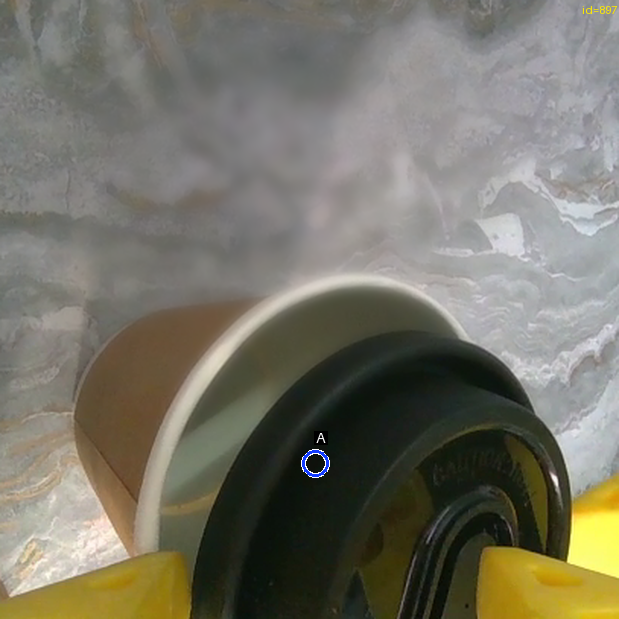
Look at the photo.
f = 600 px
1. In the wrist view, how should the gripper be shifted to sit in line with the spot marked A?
left 0.002 m, then up 0.016 m
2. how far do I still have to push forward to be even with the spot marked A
about 0.010 m
